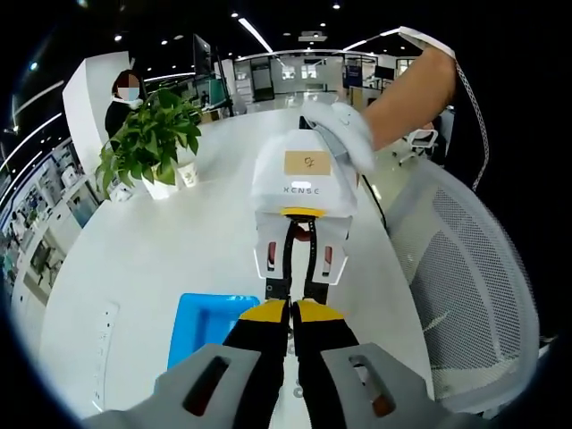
Input: Which one is more distant from the lens: the spot at pixel x=351, y=197 or the spot at pixel x=382, y=282?
Output: spot at pixel x=382, y=282
Input: Could you estimate how far the spot at pixel x=158, y=224 is from the camera (mm)? A rough figure will do. Leave out the unit.
Output: 434
Input: Is the spot at pixel x=283, y=84 farther from the camera than the spot at pixel x=352, y=301?
Output: Yes
Input: I'd like the distance from the camera to the spot at pixel x=406, y=264. Give it in mm. A rough figure will do. Leave out the unit.
Output: 308
Input: distance camera the spot at pixel x=262, y=98
Give it in mm. A rough figure will do. Leave out the unit.
Output: 4829
Input: Estimate how far the spot at pixel x=406, y=264 lies from the spot at pixel x=262, y=98 in the physical scene. Give it in mm. A rough figure will do. Leave out the unit.
Output: 5860
